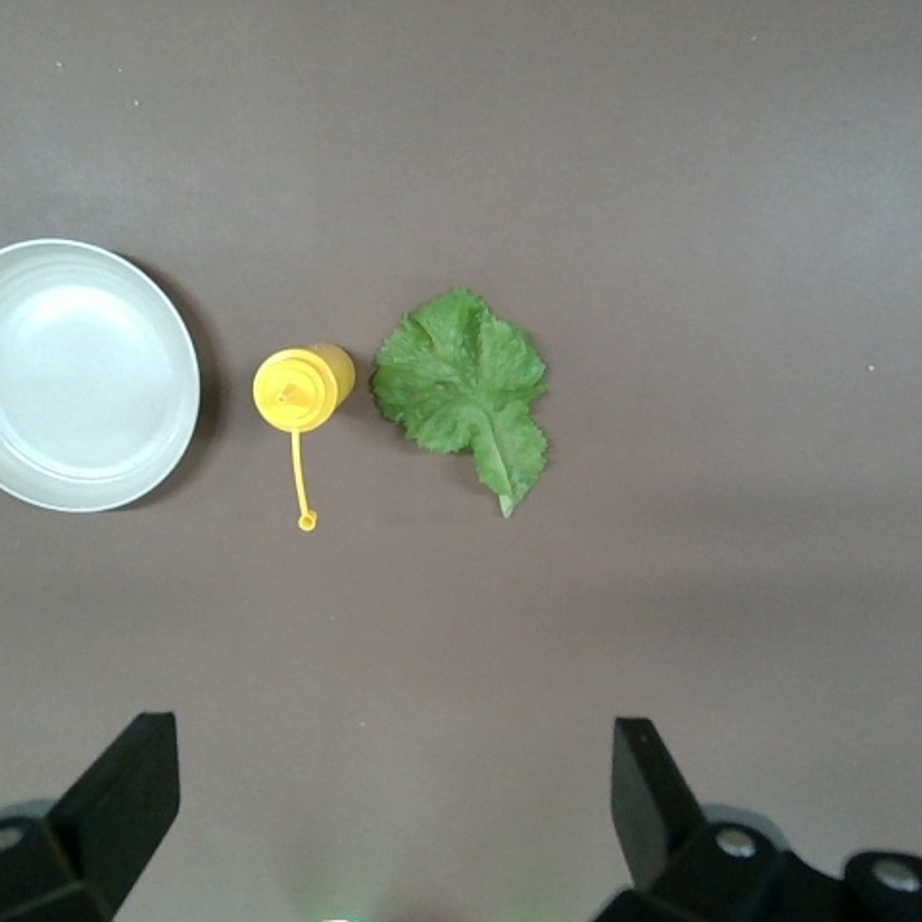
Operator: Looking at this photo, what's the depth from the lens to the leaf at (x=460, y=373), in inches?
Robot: The camera is 21.5 in from the leaf at (x=460, y=373).
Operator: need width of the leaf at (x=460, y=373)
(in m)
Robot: It measures about 0.139 m.
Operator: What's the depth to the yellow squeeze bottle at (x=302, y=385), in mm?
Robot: It's roughly 409 mm from the lens.
